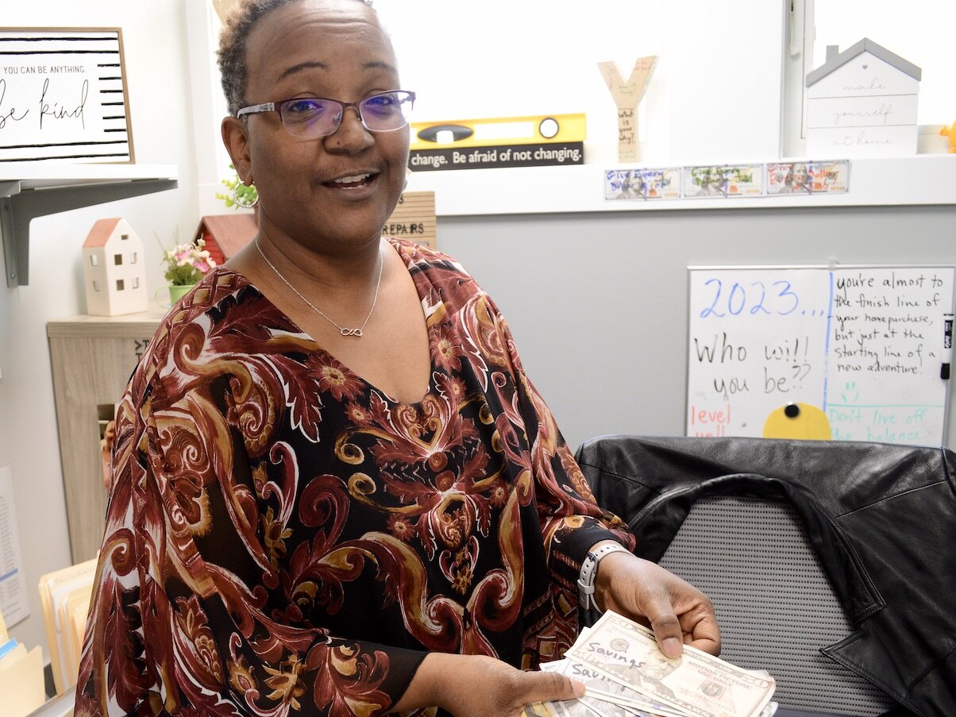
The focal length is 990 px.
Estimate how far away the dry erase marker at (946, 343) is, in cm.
222.5
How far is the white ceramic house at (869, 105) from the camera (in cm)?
221.1
